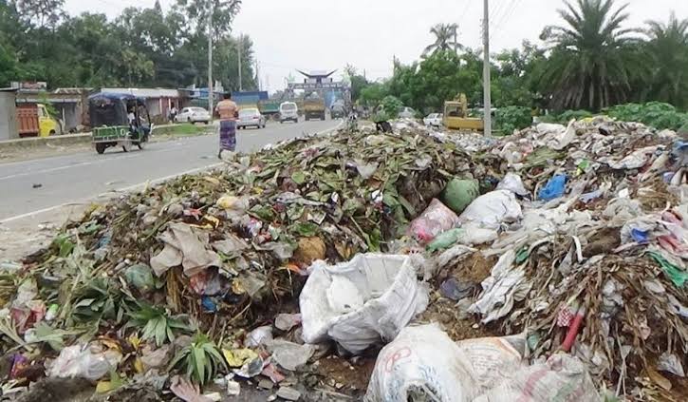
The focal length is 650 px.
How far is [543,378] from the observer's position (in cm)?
280

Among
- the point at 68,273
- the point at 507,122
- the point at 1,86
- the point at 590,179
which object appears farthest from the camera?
the point at 1,86

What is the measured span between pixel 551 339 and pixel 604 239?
99 centimetres

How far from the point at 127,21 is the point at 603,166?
59.5 meters

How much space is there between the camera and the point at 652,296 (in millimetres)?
3342

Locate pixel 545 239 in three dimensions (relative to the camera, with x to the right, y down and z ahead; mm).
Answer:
(1293, 250, 4195)

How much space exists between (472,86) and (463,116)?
13.0 m

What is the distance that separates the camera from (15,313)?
13.7 feet

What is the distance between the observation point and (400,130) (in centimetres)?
853

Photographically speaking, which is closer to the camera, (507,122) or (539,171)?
(539,171)

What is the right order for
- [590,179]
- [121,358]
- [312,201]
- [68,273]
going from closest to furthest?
1. [121,358]
2. [68,273]
3. [312,201]
4. [590,179]

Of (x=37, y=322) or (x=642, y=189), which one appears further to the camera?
(x=642, y=189)

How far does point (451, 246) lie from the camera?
5160 mm

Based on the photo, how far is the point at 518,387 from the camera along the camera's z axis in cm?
281

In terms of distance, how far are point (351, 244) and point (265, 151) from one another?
329cm

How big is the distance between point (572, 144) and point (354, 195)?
504cm

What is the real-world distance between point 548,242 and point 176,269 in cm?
237

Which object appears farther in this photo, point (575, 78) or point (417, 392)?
point (575, 78)

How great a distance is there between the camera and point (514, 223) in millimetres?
5738

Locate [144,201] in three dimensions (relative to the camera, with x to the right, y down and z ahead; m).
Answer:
(-1.68, 0.01, 5.49)

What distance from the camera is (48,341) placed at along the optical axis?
3.80m

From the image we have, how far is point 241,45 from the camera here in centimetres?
7738

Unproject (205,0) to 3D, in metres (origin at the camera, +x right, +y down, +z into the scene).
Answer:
(-12.68, -18.32, 59.75)
